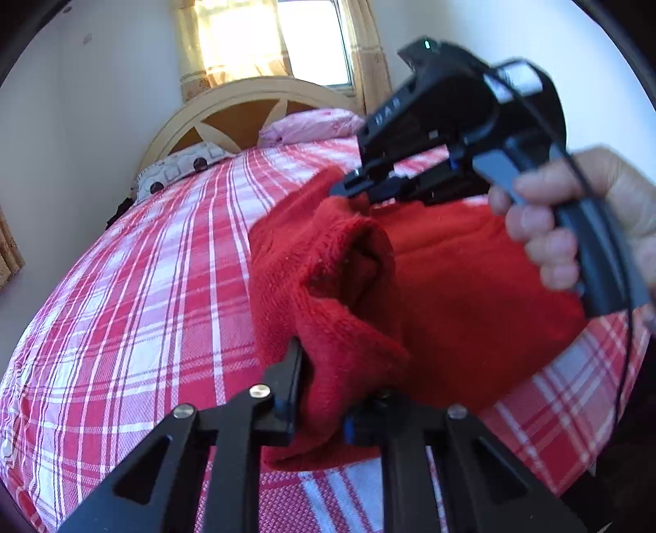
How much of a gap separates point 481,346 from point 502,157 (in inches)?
4.68

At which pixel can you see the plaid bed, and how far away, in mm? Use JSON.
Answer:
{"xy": [144, 287], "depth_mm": 302}

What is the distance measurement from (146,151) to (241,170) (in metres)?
1.16

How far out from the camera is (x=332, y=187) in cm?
18.8

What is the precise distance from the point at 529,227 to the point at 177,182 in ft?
4.58

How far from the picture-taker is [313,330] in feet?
0.28

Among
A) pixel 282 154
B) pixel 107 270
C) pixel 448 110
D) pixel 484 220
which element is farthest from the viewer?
pixel 282 154

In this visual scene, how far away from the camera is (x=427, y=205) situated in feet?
0.64

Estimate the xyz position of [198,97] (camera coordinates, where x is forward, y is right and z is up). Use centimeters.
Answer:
(122.2, -83.0, 123.8)

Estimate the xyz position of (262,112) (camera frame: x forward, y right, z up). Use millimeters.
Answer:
(1419, -399, 1148)

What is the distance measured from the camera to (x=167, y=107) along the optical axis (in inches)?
47.69

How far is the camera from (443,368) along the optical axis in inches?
5.34

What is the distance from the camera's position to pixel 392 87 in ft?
4.93

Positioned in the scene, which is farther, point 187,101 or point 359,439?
point 187,101

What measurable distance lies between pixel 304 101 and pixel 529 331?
1854 millimetres

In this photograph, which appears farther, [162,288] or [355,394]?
[162,288]

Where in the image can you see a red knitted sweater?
(451,287)

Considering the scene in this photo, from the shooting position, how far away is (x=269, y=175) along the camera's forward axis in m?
0.69

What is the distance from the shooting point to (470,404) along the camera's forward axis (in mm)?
117
